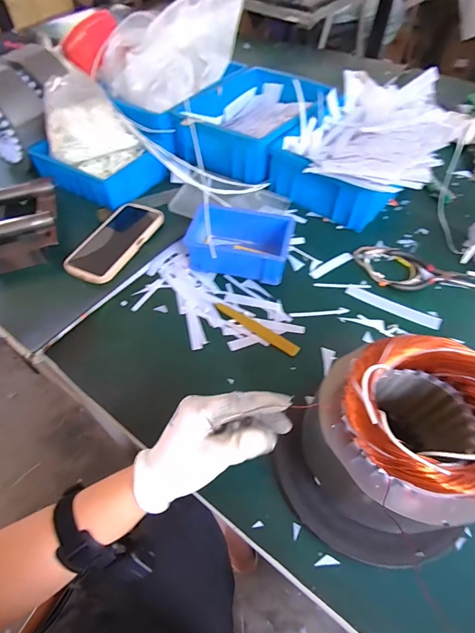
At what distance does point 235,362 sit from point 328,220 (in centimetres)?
32.0

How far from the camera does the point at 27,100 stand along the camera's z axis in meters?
0.646

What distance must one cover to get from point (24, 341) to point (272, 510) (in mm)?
371

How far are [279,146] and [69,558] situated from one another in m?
0.639

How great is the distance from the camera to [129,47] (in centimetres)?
70.3

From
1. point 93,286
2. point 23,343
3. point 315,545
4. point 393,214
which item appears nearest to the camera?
point 315,545

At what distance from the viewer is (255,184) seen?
0.661 meters

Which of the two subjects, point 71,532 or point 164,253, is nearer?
point 71,532

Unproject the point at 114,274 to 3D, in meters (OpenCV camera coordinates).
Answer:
(-0.184, -0.060, 0.519)

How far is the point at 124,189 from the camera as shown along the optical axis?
24.05 inches

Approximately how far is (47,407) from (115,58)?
1.081 meters

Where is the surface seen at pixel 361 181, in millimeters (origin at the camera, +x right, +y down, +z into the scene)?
(172, -184, 518)

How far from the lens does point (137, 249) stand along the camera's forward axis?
0.548m

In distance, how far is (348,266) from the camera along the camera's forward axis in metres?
0.552

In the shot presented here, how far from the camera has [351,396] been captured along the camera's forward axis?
264mm

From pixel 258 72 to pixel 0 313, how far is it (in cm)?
70.2

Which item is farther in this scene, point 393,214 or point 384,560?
point 393,214

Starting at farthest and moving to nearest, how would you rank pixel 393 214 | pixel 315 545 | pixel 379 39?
1. pixel 379 39
2. pixel 393 214
3. pixel 315 545

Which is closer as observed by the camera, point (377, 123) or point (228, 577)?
point (228, 577)

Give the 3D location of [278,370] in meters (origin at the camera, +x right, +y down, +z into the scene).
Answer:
(0.051, 0.071, 0.437)

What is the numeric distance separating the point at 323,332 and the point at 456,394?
0.197m

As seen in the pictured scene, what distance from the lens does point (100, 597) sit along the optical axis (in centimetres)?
41.4

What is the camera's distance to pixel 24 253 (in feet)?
1.731
